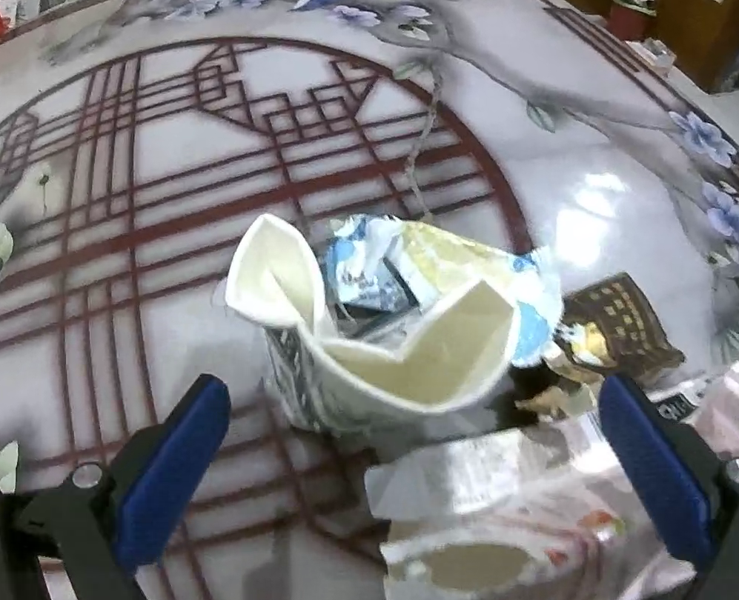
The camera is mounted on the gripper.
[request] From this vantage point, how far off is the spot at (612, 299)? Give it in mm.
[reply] Roughly 167 mm from the viewpoint.
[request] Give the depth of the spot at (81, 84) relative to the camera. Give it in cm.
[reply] Roughly 28.7 cm from the viewpoint.
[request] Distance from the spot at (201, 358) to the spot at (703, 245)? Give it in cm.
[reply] Somewhere around 27.0 cm.
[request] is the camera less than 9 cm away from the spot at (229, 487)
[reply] no
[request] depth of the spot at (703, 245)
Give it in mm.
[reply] About 213 mm.
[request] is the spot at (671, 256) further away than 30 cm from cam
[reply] no
